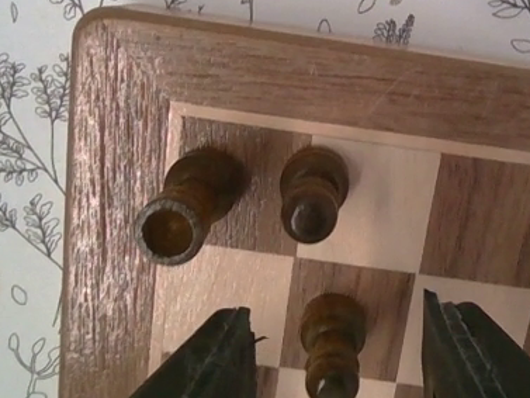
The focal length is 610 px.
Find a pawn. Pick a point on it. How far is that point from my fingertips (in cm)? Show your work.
Where the fingertips would meet: at (352, 339), depth ~ 9.5 cm
Pawn: at (335, 317), depth ~ 14.0 cm
Ahead = object depth - fingertip depth = 14.0 - 9.5 = 4.5 cm
Right of the fingertips ~ -0.3 cm
Down from the fingertips ~ 1.1 cm
Distance = sqrt(ahead**2 + right**2 + down**2) = sqrt(4.5**2 + (-0.3)**2 + 1.1**2) = 4.6 cm
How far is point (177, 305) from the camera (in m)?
0.15
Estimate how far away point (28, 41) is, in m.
0.16
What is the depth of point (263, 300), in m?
0.15
